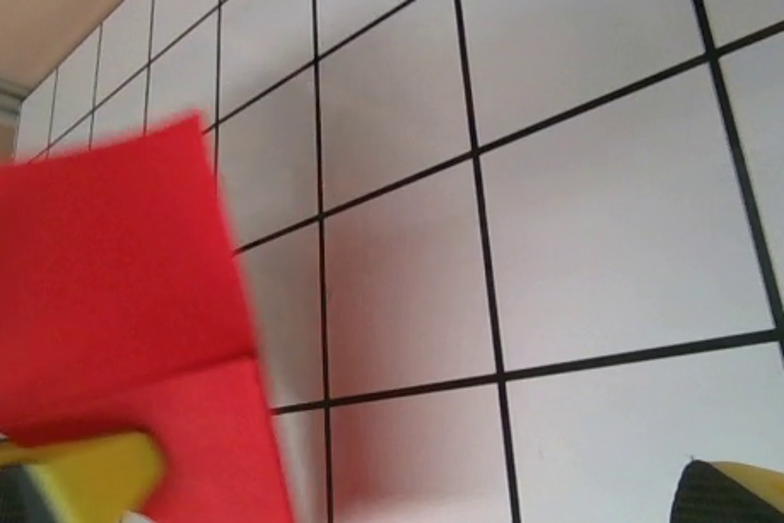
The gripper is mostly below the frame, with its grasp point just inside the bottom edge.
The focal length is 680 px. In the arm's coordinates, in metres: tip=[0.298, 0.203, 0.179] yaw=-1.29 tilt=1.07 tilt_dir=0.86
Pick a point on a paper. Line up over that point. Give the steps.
Paper: at (113, 298)
Spot straight below the gripper: (743, 497)
Error right in the image ≈ -0.146 m
Error up in the image ≈ 0.069 m
Image right, in the arm's axes = (cos(yaw), sin(yaw)) = (cos(-1.29), sin(-1.29)) = (0.277, -0.961)
Image up, in the arm's axes = (-sin(yaw), cos(yaw)) = (0.961, 0.277)
Move = error right × image right + error up × image up = -0.146 × (0.277, -0.961) + 0.069 × (0.961, 0.277) = (0.026, 0.159) m
Goal = tip + move = (0.298, 0.203) + (0.026, 0.159) = (0.324, 0.362) m
Distance to move = √(0.026² + 0.159²) = 0.161 m
Already lined up (within 0.02 m)? 0.161 ≥ 0.02, so no
